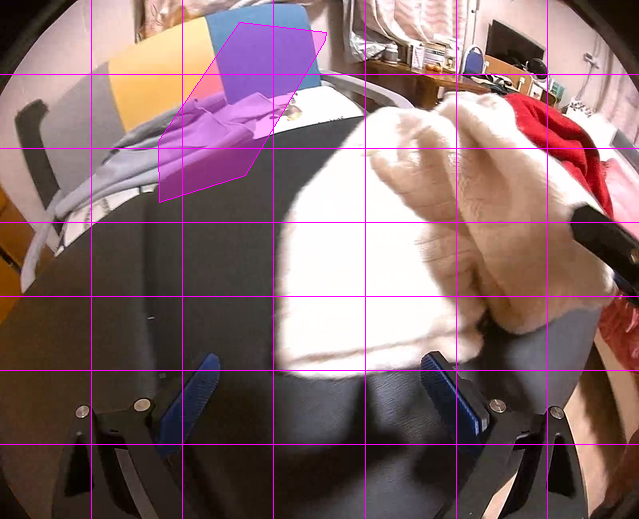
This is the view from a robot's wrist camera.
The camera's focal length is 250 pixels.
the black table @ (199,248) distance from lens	19 centimeters
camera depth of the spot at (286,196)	22 centimeters
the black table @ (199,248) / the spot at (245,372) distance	12 centimeters
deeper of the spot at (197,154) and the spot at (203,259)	the spot at (197,154)
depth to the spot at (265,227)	20 centimeters
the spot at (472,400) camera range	6 centimeters
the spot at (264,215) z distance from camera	21 centimeters
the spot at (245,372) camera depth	13 centimeters
